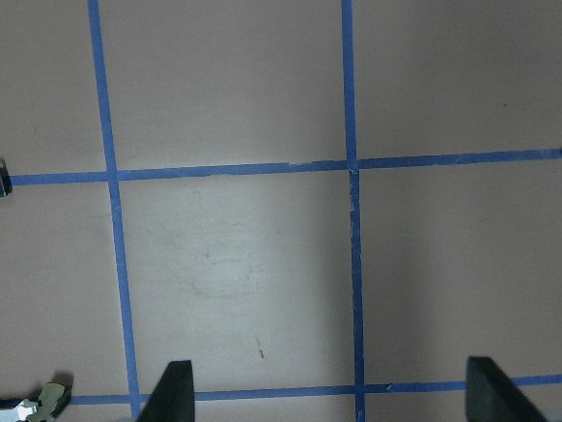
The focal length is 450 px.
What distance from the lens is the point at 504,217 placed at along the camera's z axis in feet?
1.469

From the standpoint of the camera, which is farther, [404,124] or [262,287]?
[262,287]

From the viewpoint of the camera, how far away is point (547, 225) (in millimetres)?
448

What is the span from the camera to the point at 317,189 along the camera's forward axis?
449 millimetres

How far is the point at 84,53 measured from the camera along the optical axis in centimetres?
43.5

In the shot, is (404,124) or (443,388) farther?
(443,388)

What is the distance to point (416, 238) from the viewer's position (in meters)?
0.454

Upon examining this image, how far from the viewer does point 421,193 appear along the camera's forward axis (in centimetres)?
44.7

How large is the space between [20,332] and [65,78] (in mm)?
269

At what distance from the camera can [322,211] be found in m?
0.453

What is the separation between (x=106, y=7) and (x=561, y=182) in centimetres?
47.6

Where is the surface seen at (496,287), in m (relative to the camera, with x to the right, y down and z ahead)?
(0.224, 0.079, 0.459)

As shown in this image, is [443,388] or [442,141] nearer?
[442,141]

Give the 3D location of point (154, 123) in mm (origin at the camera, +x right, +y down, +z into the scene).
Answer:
(-124, -87, 444)

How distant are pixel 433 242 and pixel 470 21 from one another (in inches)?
8.54

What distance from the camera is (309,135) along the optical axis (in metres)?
0.441

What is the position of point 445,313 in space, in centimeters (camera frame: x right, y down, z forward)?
(17.2, 10.7, 46.6)

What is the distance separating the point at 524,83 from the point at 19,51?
489 mm

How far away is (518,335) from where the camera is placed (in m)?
0.467

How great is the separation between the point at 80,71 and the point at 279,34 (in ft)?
0.643

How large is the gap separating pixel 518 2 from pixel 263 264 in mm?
353
